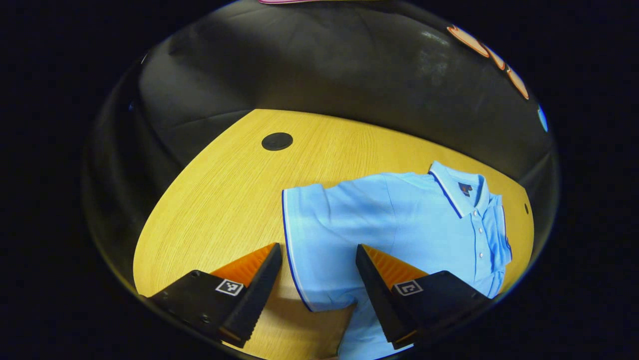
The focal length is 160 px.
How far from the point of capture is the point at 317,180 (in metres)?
0.201

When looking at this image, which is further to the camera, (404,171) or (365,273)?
(404,171)

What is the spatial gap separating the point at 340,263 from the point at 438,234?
126 millimetres

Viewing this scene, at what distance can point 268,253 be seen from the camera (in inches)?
4.70

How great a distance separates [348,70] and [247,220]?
29.9cm

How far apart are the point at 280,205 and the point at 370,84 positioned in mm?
268

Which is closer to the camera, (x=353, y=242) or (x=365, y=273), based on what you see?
(x=365, y=273)

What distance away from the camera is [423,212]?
168 mm

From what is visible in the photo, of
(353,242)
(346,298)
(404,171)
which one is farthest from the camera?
(404,171)

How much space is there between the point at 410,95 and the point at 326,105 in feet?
0.558

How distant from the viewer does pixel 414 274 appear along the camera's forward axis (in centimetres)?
8.0

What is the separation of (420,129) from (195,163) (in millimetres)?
445

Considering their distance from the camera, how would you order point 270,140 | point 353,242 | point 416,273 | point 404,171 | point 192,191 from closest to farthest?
1. point 416,273
2. point 353,242
3. point 192,191
4. point 404,171
5. point 270,140

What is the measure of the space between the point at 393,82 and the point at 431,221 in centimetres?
25.8

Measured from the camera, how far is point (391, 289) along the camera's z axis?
6.7 cm

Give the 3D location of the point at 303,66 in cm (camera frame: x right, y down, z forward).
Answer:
(-2.8, -23.6, 21.3)

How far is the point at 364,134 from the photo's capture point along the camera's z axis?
28.3 centimetres

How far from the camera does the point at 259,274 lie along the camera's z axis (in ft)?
0.290

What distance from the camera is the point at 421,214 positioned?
0.166m

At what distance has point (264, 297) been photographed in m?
0.082

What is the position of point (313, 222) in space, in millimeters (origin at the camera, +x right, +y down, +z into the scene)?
(-6, 46, 159)

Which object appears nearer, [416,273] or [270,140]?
[416,273]

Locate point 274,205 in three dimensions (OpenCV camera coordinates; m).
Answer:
(-0.051, 0.029, 0.172)
